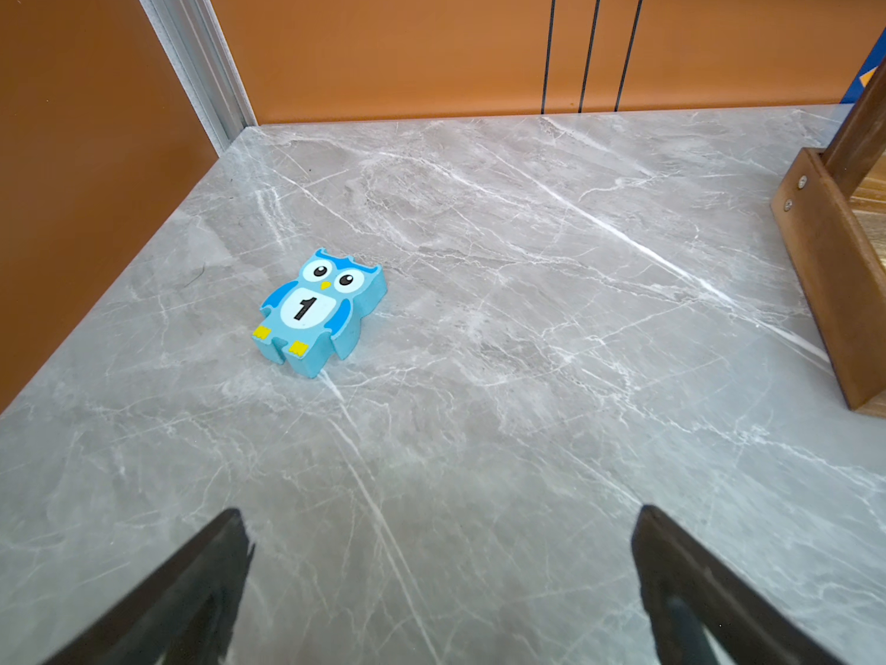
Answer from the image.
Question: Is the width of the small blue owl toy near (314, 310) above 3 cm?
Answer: yes

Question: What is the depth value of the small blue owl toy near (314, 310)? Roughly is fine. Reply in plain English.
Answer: I'd say 21 cm.

